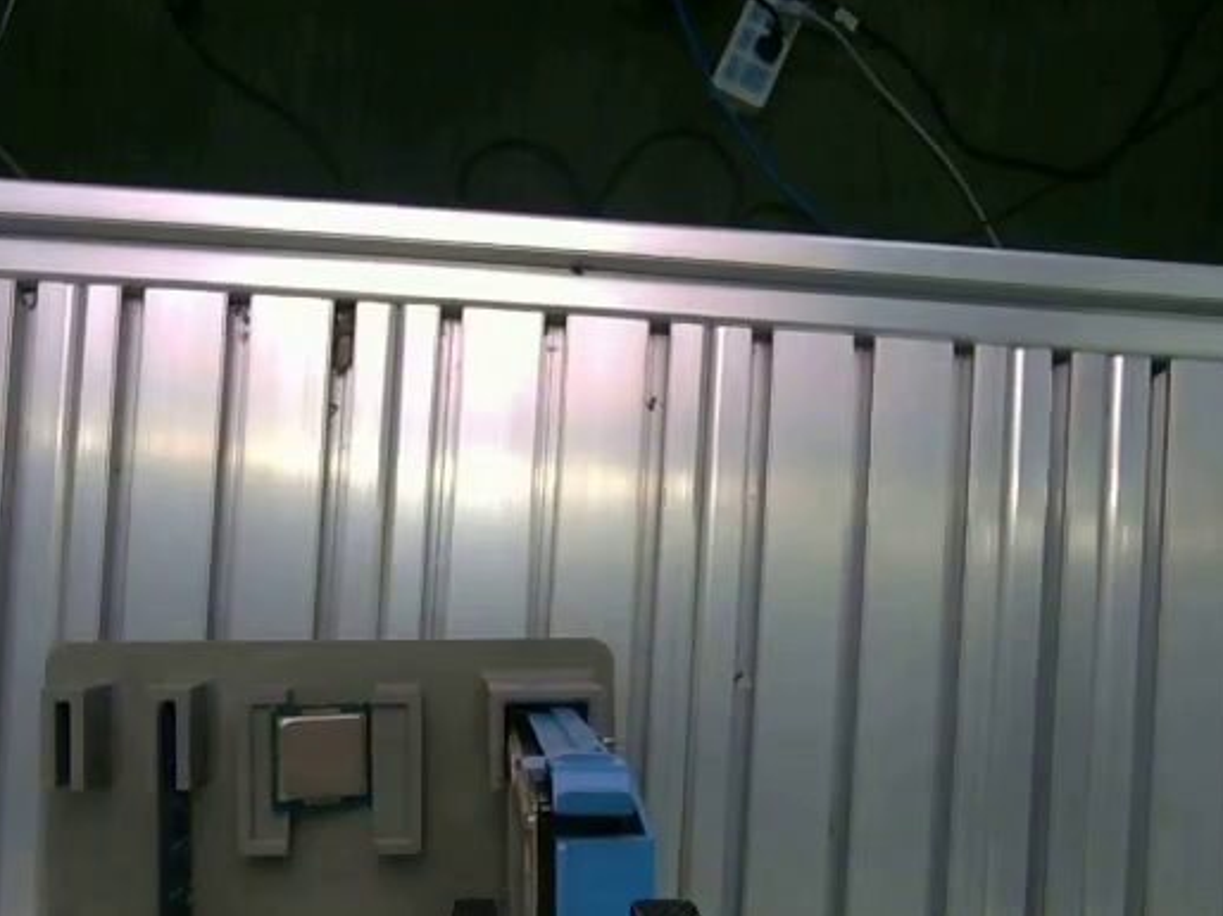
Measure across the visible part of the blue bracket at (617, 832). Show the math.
True size ~ 2.1 cm
Edge pixels: (556, 840), (651, 829)
Size in the image = sqrt((651 - 556)**2 + (840 - 829)**2) = 96 px
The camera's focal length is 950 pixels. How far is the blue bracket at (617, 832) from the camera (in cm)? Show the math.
Distance from the camera = focal length * true size / size in the image = 950 * 2.1 / 96 = 20.8 cm
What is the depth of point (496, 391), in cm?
35.8
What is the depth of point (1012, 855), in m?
0.361
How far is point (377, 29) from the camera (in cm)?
120.2
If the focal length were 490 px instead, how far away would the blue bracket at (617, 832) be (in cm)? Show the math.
Distance from the camera = focal length * true size / size in the image = 490 * 2.1 / 96 = 10.7 cm
